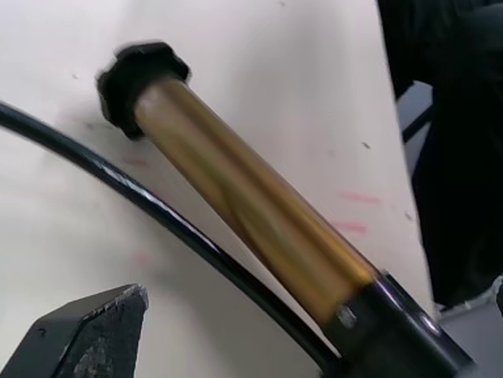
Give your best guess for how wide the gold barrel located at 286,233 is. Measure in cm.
The real-world width of the gold barrel located at 286,233 is close to 2.6 cm.
